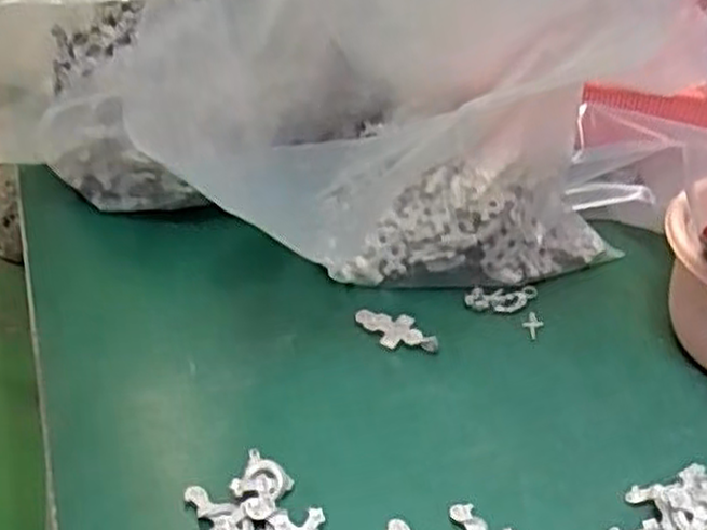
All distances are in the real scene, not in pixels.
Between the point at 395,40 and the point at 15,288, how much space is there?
1.284 metres

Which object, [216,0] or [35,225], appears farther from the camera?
[35,225]

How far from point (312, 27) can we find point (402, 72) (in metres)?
0.088

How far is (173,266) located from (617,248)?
0.335 meters

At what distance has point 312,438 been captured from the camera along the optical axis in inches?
18.66

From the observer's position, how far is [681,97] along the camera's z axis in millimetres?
647

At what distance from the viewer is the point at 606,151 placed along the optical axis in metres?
0.619

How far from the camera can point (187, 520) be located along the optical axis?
0.423 metres

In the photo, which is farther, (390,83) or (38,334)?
(390,83)

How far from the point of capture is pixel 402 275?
22.94 inches

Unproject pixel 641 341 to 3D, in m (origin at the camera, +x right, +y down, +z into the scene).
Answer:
(0.194, 0.053, 0.563)

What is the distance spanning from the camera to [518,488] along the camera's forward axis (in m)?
0.454

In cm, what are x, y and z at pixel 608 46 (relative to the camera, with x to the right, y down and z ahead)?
(20.6, -17.4, 70.1)

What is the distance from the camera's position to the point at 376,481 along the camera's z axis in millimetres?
454

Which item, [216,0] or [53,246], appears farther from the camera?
[53,246]

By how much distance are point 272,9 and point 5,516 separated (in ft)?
3.348

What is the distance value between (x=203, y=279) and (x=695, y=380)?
33.7cm

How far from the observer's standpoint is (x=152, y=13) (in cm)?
61.3

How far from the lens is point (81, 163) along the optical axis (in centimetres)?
62.6

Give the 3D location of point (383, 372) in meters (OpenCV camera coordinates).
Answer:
(0.019, 0.069, 0.523)

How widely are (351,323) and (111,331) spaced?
0.156 meters
